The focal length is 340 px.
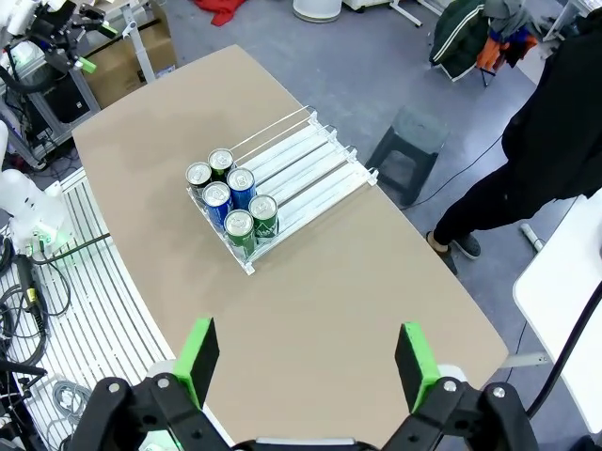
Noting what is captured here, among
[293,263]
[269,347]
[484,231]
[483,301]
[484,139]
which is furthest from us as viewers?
[484,139]

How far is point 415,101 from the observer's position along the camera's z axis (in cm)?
211.9

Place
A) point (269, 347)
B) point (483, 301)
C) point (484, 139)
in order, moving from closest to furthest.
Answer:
point (269, 347), point (483, 301), point (484, 139)

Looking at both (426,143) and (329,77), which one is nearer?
(426,143)

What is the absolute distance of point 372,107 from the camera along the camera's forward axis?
6.753 feet

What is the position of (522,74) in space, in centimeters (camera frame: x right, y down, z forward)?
(210.9, -150.8, 244.8)

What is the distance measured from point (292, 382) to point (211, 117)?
2.239ft

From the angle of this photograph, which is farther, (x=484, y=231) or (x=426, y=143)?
(x=484, y=231)

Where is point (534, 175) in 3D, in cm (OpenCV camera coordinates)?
(66.3, -16.6, 78.2)

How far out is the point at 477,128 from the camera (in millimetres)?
2091

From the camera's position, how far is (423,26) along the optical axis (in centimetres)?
250.9

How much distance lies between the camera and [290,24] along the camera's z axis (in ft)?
7.657

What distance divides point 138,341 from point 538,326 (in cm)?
101.4

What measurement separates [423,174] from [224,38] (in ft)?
5.950

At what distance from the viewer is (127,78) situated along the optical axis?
5.742 ft

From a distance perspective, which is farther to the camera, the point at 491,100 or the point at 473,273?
the point at 491,100

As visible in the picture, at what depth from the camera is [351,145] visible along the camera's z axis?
193.6 centimetres

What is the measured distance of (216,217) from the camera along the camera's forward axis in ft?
2.128

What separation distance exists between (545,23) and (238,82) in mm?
4634

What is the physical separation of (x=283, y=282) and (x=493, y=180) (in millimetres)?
852

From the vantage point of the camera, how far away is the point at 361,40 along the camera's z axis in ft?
7.621

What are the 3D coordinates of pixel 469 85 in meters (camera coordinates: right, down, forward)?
(1.343, -1.169, 2.256)

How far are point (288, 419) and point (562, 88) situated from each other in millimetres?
973
